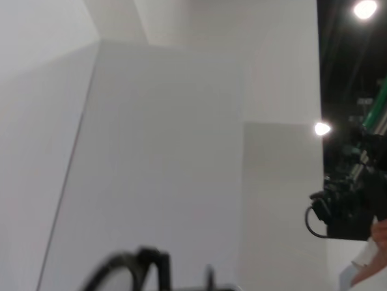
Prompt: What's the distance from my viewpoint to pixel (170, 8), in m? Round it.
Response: Estimated at 2.00 m.

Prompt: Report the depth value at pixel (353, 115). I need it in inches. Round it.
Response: Maybe 193 in.

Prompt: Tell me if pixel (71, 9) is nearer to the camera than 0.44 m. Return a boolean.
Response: False

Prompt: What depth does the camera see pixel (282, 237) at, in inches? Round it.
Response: That's 76 in.

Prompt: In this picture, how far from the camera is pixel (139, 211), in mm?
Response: Close to 905 mm.

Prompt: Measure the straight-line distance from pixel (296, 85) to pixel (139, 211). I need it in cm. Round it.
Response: They're about 166 cm apart.

